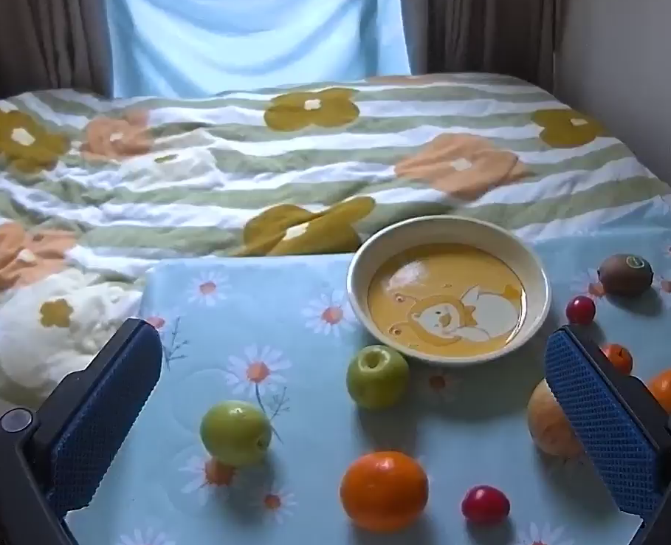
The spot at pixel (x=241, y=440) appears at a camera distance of 0.32 meters.
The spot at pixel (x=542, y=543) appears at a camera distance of 0.27 meters.
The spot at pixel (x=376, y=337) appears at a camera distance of 0.39 meters.
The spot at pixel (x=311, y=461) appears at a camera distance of 0.35 meters.
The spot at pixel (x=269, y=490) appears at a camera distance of 0.33 meters.
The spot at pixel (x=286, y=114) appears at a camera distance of 1.18 meters.
